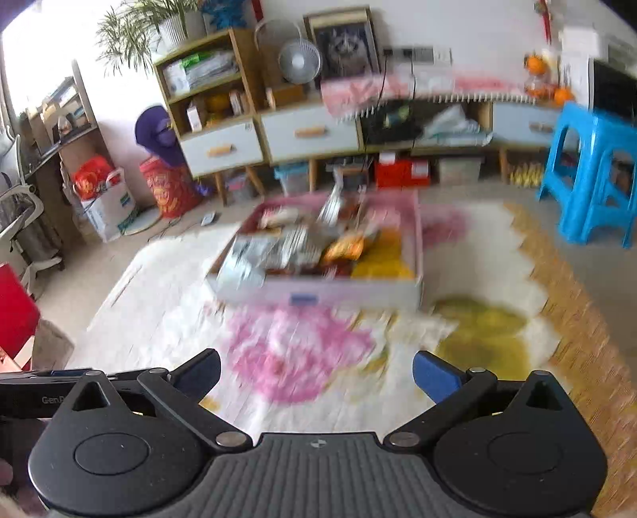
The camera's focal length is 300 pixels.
**distance the spot at (81,266) and the spot at (141,109)
I need it in millimetres. Leave out the unit.**
1001

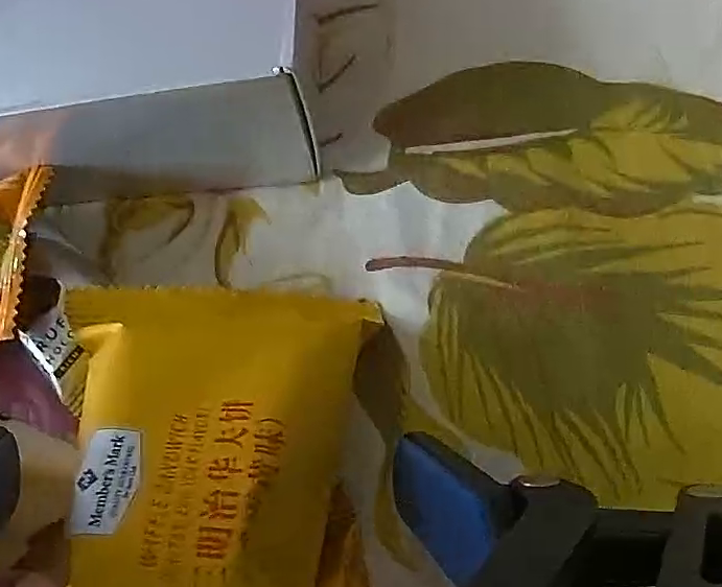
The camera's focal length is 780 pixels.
**distance the spot at (68,471) and the spot at (412,96)
I need it in millimetres. Leave out the unit.**
136

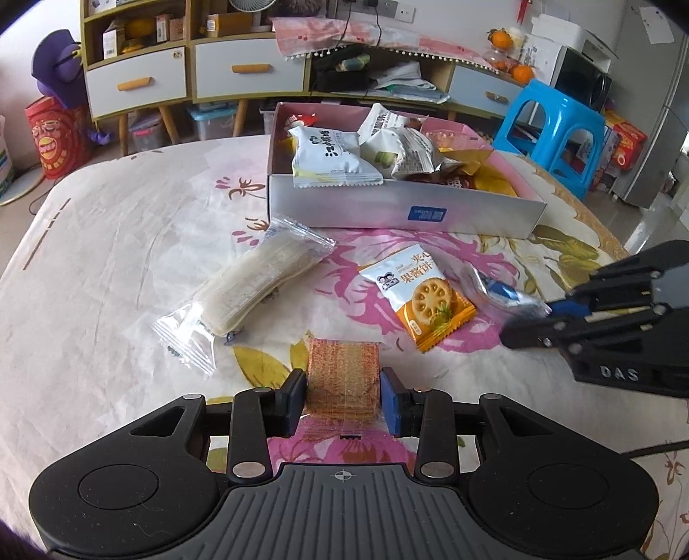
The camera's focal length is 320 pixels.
**distance the spot at (248,280) and the spot at (424,154)
I need it in millimetres. Leave out the unit.**
164

